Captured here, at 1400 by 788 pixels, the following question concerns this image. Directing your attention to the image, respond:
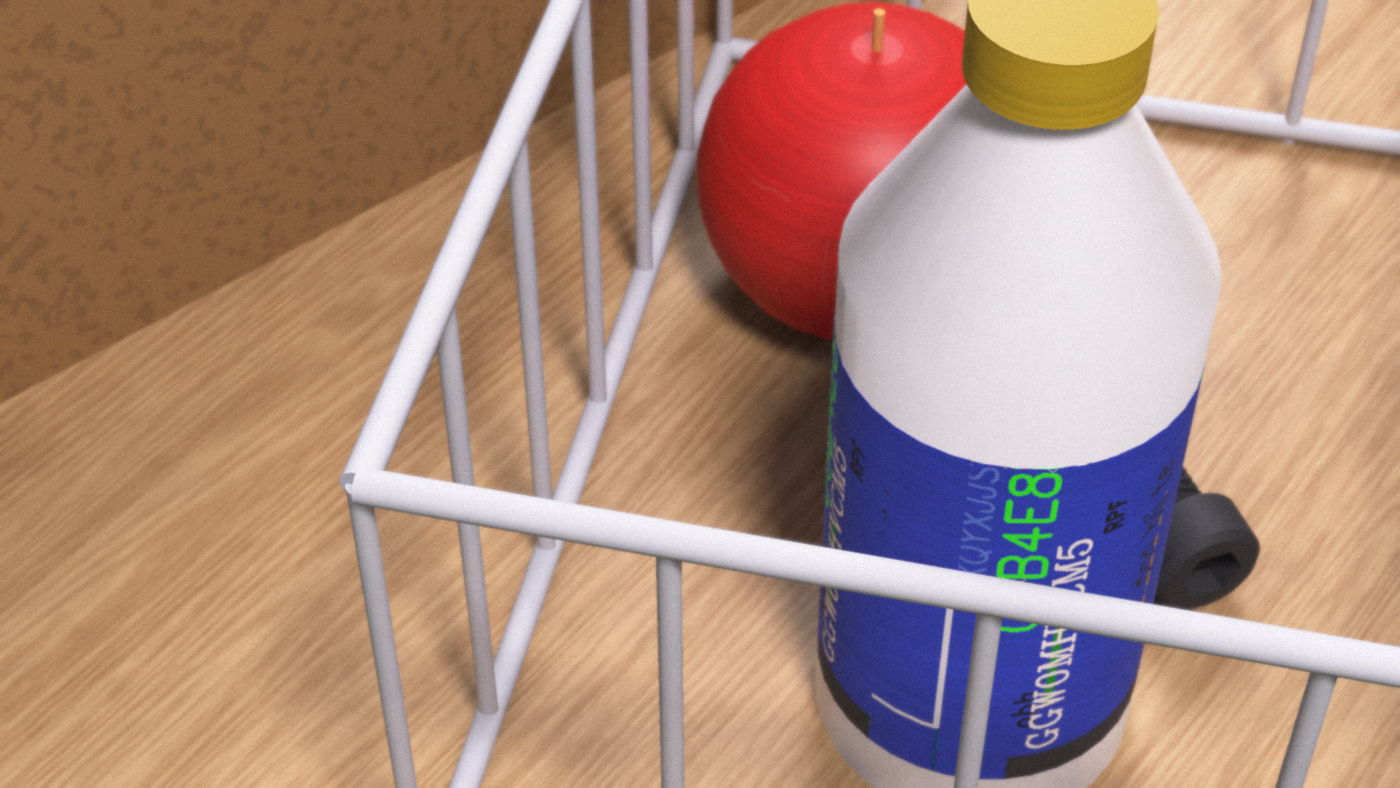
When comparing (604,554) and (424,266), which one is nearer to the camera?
(604,554)

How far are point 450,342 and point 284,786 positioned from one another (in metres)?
0.125

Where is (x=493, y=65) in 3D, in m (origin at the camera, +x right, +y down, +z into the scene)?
(-0.053, -0.084, 0.616)

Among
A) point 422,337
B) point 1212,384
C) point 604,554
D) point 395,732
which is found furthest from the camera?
point 1212,384

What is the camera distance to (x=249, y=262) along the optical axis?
0.599 meters

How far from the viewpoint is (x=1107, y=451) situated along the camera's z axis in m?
0.412

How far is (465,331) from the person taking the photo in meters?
0.586

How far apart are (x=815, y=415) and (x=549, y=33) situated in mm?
144

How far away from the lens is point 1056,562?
1.412 feet

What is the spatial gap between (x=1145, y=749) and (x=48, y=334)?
26.9cm

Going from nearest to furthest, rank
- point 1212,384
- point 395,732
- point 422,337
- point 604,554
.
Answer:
1. point 422,337
2. point 395,732
3. point 604,554
4. point 1212,384

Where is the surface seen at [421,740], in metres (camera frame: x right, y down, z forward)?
(-0.058, 0.072, 0.504)

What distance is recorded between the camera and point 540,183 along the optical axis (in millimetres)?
623

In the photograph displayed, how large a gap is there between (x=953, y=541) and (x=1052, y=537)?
0.057 ft

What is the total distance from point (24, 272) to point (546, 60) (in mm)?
164

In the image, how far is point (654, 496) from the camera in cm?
55.0

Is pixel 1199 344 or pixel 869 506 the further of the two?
pixel 869 506

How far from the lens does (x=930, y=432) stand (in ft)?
1.354

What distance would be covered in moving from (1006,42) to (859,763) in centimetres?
17.8

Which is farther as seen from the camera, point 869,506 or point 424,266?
point 424,266

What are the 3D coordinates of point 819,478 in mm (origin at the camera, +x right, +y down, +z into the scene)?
(27, 19, 554)

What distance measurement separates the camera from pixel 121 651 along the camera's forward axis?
52.0 cm

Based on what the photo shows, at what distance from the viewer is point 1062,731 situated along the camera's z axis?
18.57 inches
